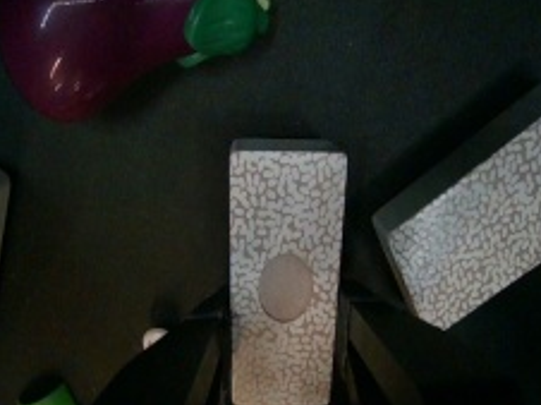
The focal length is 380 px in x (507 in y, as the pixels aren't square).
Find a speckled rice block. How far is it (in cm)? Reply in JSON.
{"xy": [281, 271], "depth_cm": 12.3}
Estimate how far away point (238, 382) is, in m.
0.133
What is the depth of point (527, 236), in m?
0.129
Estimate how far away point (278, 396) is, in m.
0.134
